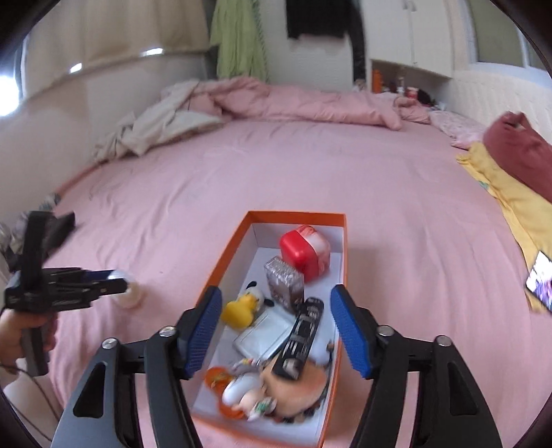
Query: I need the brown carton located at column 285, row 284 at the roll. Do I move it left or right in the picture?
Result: left
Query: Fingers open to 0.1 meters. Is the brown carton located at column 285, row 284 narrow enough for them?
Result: yes
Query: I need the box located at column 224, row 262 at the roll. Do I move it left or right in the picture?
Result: left
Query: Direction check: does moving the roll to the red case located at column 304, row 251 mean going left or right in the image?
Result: right
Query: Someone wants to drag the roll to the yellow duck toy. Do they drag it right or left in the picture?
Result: right
